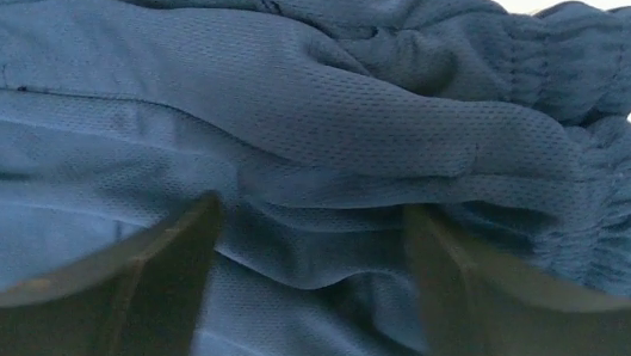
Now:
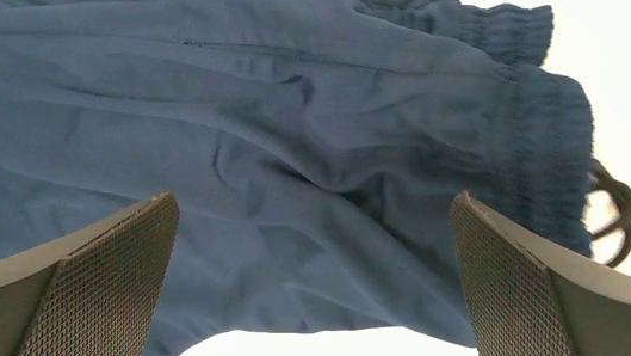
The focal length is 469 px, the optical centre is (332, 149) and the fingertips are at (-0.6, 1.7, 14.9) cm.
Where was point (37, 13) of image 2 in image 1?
out of view
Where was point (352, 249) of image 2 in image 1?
out of view
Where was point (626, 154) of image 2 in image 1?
out of view
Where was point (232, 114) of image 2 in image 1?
[129, 194]
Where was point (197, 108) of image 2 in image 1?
[70, 188]
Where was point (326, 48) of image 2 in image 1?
[259, 134]
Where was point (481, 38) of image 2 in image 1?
[544, 85]
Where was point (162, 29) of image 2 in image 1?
out of view
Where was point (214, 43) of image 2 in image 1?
[69, 89]
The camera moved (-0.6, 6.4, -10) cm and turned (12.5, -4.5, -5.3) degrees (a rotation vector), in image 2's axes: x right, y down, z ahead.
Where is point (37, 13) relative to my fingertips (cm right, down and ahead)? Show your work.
Match in image 1: out of view, so can't triangulate
Depth by eye ~ 28.5 cm
Right of the camera ~ -18.2 cm
Down from the camera ~ -8.4 cm
From the fingertips = (right, down, depth) - fingertips = (-18.2, -8.4, 28.5) - (-0.6, 1.7, 14.9) = (-17.6, -10.1, 13.6) cm
Is that point where the fingertips would close? no
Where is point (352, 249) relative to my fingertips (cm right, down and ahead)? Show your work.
Match in image 1: out of view, so can't triangulate
Depth by eye ~ 25.3 cm
Right of the camera = (x - centre x) * depth / focal length = (352 - 332) * 25.3 / 469 = 1.1 cm
Down from the camera = (y - centre y) * depth / focal length = (249 - 149) * 25.3 / 469 = 5.4 cm
From the fingertips = (right, down, depth) - fingertips = (1.1, 5.4, 25.3) - (-0.6, 1.7, 14.9) = (1.7, 3.7, 10.4) cm
Is that point where the fingertips would close? no
